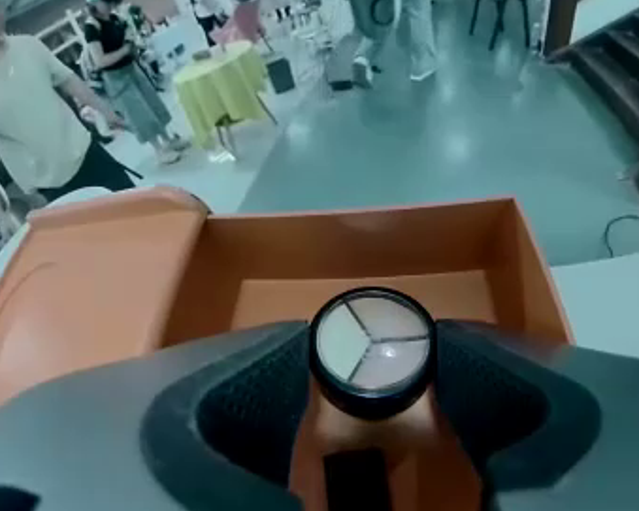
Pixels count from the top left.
Which has the larger distance to the camera, the round black-rimmed makeup compact located at (372, 351) or the spot at (568, 125)? Return JSON. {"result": "spot at (568, 125)"}
Estimate how far from the lens the spot at (170, 315) is. Use mm. Return JSON. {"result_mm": 100}
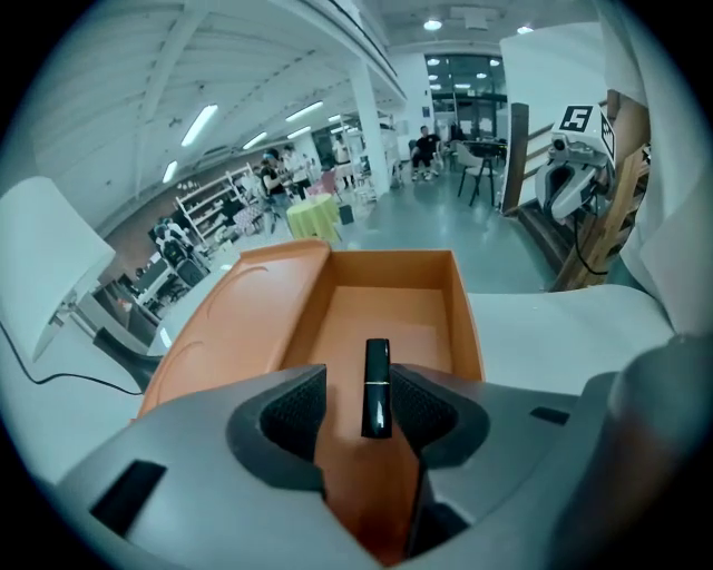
Which has the larger distance to the camera, the black lipstick located at (377, 383) or the box floor located at (383, 306)? Return JSON. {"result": "box floor"}
Estimate how far from the lens the spot at (347, 330) is. Use mm. Return JSON. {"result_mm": 171}
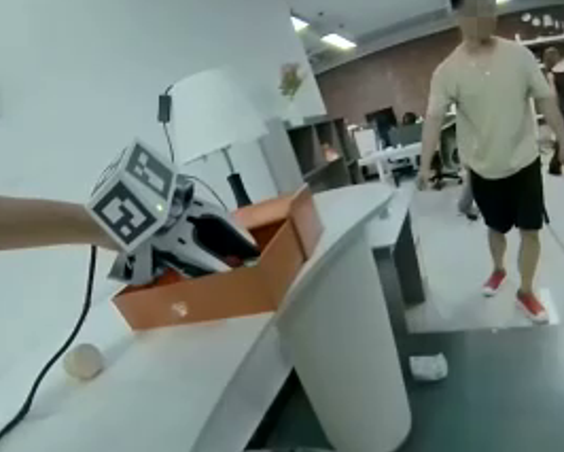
Which has the larger distance to the camera, the box located at (221, 283) or the spot at (355, 77)? Return JSON. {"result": "spot at (355, 77)"}
Estimate how far from the lens the spot at (545, 298) is. Use mm. Return JSON. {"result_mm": 1394}
